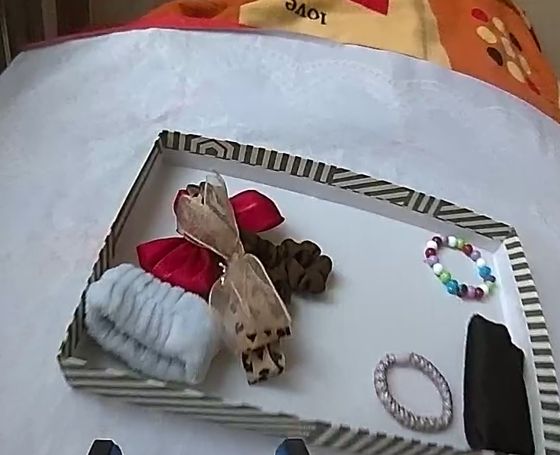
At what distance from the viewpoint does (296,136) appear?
1.548ft

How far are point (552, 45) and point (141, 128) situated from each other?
0.793 m

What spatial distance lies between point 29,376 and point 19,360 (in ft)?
0.045

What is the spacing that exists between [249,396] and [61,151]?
0.278 meters

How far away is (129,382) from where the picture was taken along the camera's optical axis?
9.31 inches

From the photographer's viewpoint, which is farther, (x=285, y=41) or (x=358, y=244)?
(x=285, y=41)

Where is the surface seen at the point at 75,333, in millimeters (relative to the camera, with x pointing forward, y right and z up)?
(251, -116, -58)

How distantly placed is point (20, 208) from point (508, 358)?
0.388m

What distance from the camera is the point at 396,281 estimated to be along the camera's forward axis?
378 mm

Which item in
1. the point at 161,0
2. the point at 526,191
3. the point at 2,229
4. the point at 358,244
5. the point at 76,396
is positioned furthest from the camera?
the point at 161,0

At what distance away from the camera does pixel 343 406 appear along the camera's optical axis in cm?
28.8

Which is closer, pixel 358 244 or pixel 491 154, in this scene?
pixel 358 244

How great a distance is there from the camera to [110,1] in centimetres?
80.4

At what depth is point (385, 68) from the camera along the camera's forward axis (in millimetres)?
526

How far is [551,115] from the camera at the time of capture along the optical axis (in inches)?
23.55

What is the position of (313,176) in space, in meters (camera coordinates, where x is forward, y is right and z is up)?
(0.412, 0.029, 0.044)

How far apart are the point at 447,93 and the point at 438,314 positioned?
291 mm

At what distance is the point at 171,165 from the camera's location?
41.2cm

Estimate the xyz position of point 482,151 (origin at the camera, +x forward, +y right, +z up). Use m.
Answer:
(0.521, 0.234, 0.096)

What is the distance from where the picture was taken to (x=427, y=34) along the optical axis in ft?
1.902

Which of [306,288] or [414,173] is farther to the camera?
[414,173]

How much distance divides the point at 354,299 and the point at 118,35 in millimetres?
381

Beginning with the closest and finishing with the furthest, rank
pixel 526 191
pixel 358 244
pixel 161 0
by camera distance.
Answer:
pixel 358 244 < pixel 526 191 < pixel 161 0
